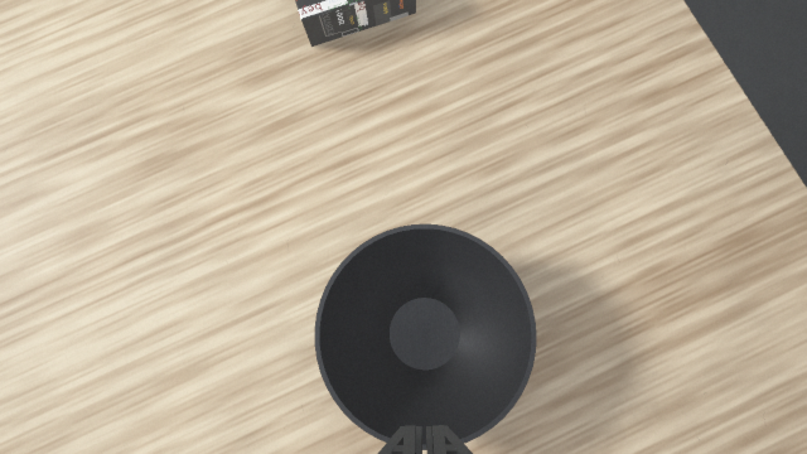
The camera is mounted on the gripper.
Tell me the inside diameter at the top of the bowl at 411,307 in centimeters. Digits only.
9.9
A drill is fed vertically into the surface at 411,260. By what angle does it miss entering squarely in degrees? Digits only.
51
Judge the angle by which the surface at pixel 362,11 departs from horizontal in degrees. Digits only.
90
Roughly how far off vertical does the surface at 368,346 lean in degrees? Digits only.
44
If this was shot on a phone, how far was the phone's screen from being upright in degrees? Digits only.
78
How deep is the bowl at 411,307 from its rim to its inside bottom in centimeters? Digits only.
4.1
